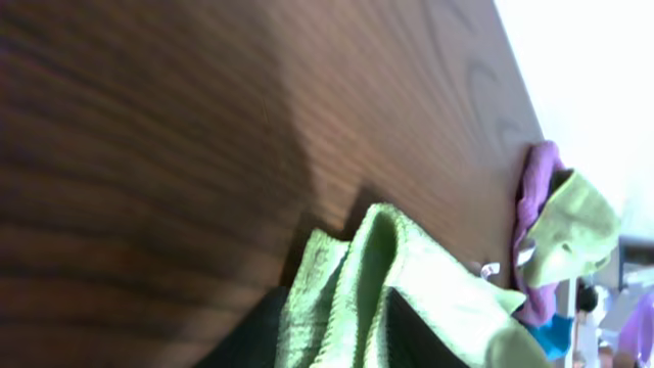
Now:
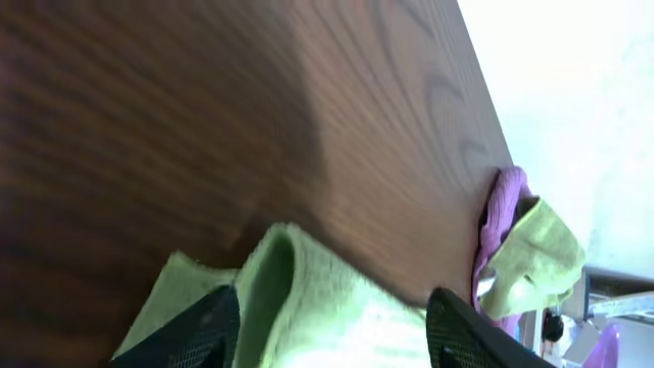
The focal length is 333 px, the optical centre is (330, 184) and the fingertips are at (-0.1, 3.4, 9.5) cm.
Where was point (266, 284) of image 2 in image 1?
[373, 252]
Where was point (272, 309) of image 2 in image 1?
[381, 270]
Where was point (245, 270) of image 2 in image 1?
[355, 242]
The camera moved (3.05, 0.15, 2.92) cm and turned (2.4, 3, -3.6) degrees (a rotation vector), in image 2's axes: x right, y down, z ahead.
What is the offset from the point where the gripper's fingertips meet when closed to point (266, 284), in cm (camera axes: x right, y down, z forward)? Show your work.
Match in image 1: (373, 252)
Lens distortion: small
Corrected for the turn = (373, 252) rotated by (-2.4, -3, 3.6) degrees = (351, 268)
Parallax in x = 351 − 266 = 85 px
Pixels from centre = 351 − 330 = 21 px
Depth = (focal length × move right − pixels from centre × move ahead) / parallax = (333 × 3.05 − 21 × 2.92) / 85 = (1015.65 − 61.32) / 85 = 954.33 / 85 = 11.2 cm
Right of the camera = (x − centre x) × depth / focal length = (266 − 330) × 11.2 / 333 = -2.2 cm
Down from the camera = (y − centre y) × depth / focal length = (284 − 184) × 11.2 / 333 = 3.4 cm
Offset = (right, down, depth) − fingertips = (-2.2, 3.4, 11.2) − (-0.1, 3.4, 9.5) = (-2.1, 0.0, 1.7) cm
Would closing now pinch that exact spot? no
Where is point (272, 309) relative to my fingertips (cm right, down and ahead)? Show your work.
Match in image 1: (381, 270)
Lens distortion: small
Corrected for the turn = (381, 270) rotated by (-2.4, -3, 3.6) degrees = (358, 287)
Parallax in x = 358 − 272 = 86 px
Pixels from centre = 358 − 330 = 28 px
Depth = (focal length × move right − pixels from centre × move ahead) / parallax = (333 × 3.05 − 28 × 2.92) / 86 = (1015.65 − 81.76) / 86 = 933.89 / 86 = 10.9 cm
Right of the camera = (x − centre x) × depth / focal length = (272 − 330) × 10.9 / 333 = -1.9 cm
Down from the camera = (y − centre y) × depth / focal length = (309 − 184) × 10.9 / 333 = 4.1 cm
Offset = (right, down, depth) − fingertips = (-1.9, 4.1, 10.9) − (-0.1, 3.4, 9.5) = (-1.8, 0.7, 1.4) cm
Would closing now pinch that exact spot? maybe
